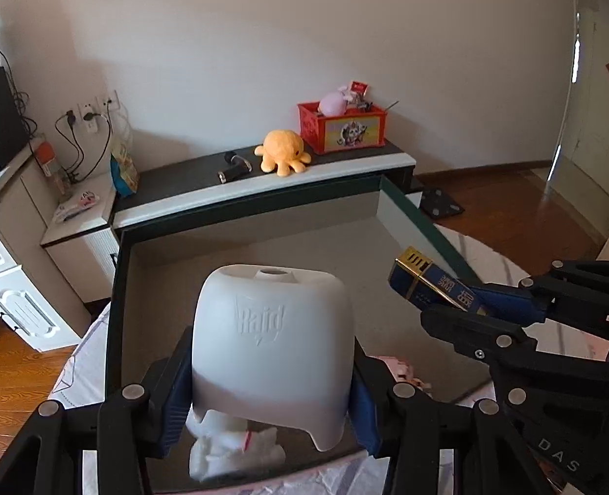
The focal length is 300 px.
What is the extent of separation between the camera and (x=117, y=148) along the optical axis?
93.2 cm

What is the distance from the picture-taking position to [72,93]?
0.804 m

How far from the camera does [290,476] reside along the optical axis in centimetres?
12.6

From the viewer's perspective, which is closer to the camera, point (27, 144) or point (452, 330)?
point (452, 330)

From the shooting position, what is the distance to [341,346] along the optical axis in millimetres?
81

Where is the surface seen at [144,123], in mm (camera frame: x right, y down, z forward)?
(-634, -516, 1024)

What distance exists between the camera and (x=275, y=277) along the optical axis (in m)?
0.087

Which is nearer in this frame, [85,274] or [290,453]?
[290,453]

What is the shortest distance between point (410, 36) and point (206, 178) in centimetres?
121.9

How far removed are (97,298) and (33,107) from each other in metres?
0.877

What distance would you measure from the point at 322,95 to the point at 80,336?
146.5 centimetres

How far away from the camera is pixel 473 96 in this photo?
1.509 m

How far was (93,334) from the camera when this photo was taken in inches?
9.18

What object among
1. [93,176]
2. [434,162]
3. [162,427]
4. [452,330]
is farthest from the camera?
[434,162]

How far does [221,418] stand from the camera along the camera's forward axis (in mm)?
150

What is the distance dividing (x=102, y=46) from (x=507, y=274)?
4.372 feet

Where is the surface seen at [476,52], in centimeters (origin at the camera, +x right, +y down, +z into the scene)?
(107.7, -115.6, 131.2)

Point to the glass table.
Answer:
[253,246]

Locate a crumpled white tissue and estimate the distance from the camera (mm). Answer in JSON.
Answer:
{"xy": [233, 451], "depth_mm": 133}
